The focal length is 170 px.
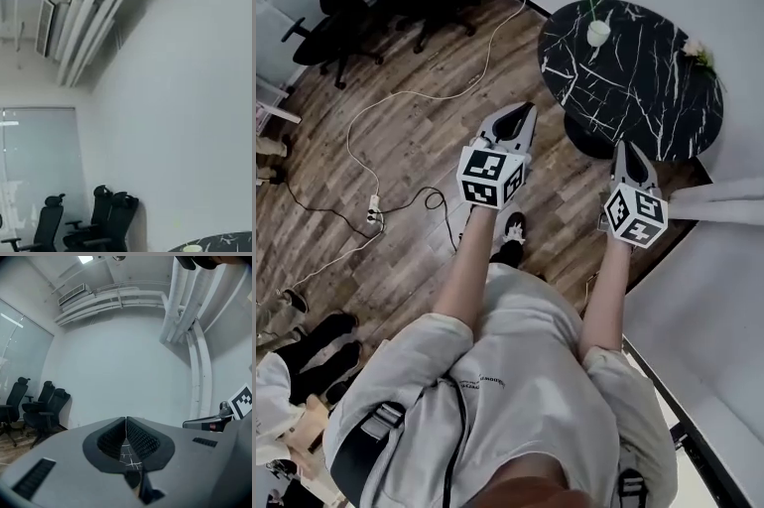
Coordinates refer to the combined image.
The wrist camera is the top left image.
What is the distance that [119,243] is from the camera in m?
1.59

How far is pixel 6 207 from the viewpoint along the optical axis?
7.037 feet

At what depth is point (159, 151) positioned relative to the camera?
158.2 cm

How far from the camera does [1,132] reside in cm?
250.1

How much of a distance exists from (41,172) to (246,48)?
2.85 meters

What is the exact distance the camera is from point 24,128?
2.67 meters

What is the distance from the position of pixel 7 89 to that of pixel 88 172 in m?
1.94

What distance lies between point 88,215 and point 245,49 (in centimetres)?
290.2

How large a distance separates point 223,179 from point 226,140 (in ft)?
0.85

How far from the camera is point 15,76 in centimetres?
286.2

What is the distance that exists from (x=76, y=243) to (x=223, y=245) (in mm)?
1824

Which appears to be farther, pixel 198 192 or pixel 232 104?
pixel 198 192

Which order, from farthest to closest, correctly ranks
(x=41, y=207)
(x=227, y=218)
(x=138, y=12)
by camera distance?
(x=41, y=207) > (x=138, y=12) > (x=227, y=218)

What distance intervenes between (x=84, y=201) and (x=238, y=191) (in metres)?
2.41

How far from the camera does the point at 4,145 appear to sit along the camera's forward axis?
2.45m

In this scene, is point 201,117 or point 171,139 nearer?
point 201,117

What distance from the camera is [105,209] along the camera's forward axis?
2.22 meters

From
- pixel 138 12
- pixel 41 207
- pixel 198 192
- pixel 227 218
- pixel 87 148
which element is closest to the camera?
pixel 227 218

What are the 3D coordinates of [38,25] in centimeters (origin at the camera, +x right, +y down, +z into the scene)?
(-112.5, -134.7, 219.0)

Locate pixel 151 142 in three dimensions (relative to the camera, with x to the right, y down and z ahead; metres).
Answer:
(0.251, 0.157, 1.694)

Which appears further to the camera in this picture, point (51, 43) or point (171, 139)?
point (51, 43)

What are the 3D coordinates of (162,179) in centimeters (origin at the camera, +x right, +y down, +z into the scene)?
(33.4, 48.4, 153.1)

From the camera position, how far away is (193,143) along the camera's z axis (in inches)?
49.41
